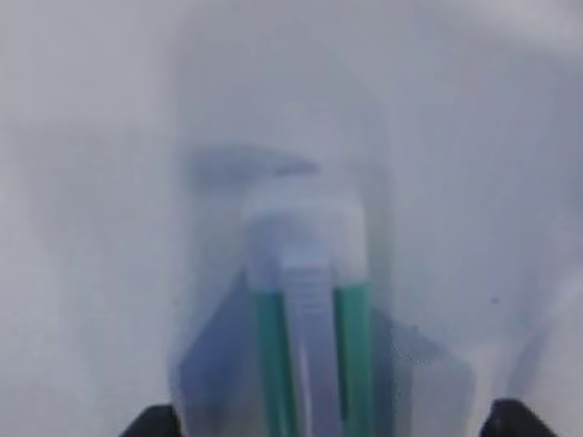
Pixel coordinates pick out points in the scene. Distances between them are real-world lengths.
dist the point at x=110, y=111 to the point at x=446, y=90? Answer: 4.2 centimetres.
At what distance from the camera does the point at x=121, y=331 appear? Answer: 11.9 centimetres.
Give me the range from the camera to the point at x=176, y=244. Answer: 11.2 centimetres.
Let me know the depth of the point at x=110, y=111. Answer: 10.5 centimetres.
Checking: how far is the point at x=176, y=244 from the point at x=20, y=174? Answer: 2.2 centimetres.
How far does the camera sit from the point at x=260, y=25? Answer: 9.9 centimetres.
